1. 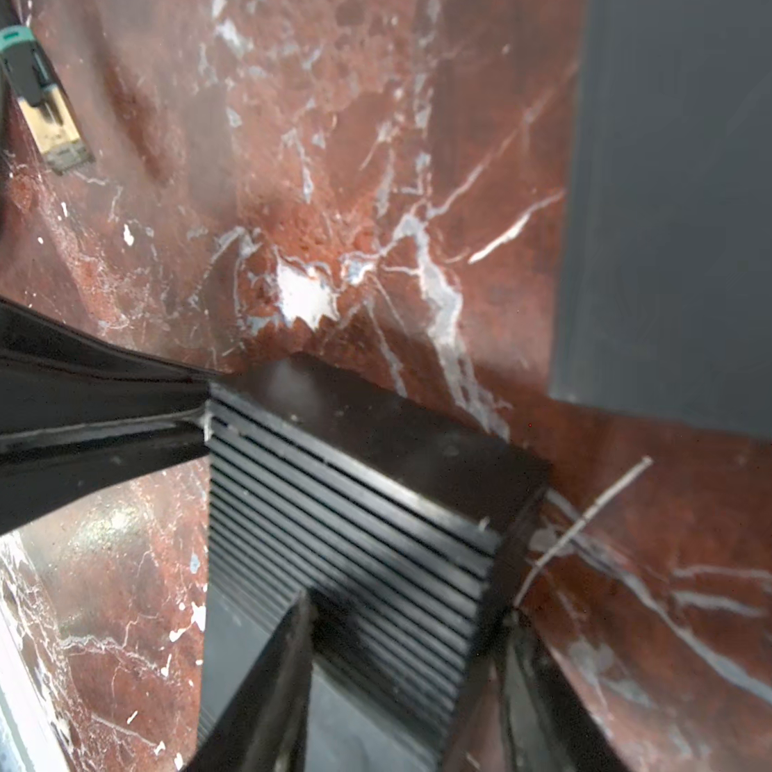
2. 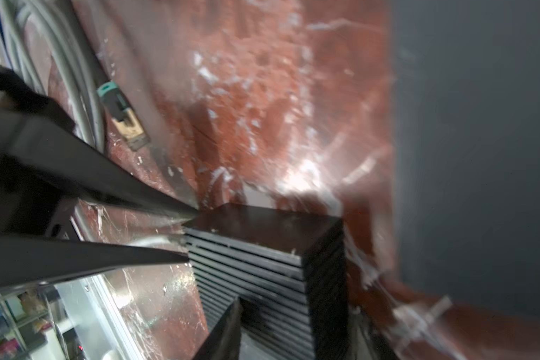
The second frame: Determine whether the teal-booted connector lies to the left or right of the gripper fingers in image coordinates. left
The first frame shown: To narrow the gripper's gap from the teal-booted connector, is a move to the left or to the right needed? left
